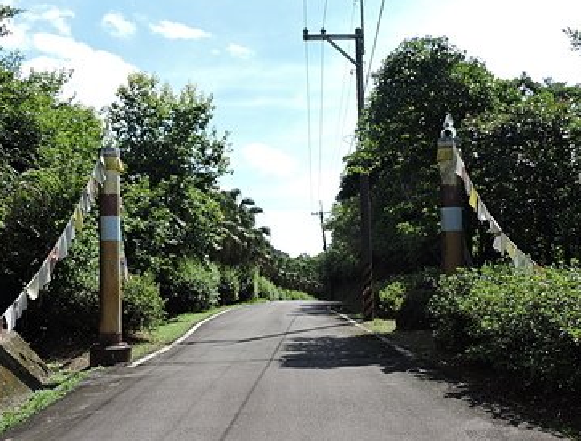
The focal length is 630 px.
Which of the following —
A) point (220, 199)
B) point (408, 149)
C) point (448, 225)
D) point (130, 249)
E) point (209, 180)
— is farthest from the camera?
point (220, 199)

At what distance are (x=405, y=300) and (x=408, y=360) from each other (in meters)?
4.53

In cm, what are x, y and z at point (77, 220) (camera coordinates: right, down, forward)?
(-361, 0, 1068)

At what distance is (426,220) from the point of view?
47.1 feet

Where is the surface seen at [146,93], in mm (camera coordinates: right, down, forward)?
(-5723, -5033, 25312)

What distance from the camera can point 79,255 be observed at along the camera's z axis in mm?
13749

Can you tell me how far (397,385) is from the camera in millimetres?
8016

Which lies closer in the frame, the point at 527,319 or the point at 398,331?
the point at 527,319

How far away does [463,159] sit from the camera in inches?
507

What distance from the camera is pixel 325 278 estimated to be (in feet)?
184

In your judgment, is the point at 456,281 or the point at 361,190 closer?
the point at 456,281

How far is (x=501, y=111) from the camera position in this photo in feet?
43.4

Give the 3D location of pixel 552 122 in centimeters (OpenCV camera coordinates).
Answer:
(506, -188, 1240)

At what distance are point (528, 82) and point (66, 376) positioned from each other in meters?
13.8

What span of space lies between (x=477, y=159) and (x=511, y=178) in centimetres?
77

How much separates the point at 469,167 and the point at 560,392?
6.89 m

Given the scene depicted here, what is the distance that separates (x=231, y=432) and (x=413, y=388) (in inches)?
108

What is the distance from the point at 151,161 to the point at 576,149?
1611cm

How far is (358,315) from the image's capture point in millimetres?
22186

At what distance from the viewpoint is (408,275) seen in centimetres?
2177

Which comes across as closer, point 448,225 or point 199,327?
point 448,225

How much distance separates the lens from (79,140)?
17.0m

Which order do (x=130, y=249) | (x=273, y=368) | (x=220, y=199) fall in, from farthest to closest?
(x=220, y=199) → (x=130, y=249) → (x=273, y=368)
